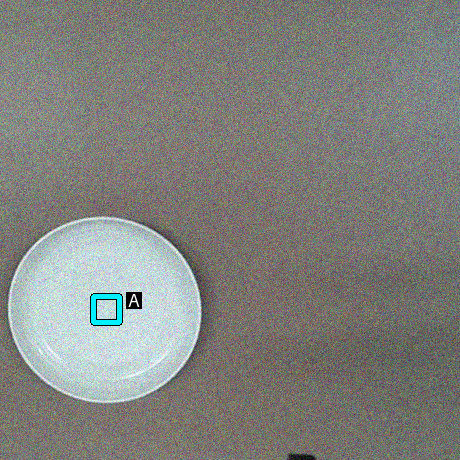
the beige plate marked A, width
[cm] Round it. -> 20
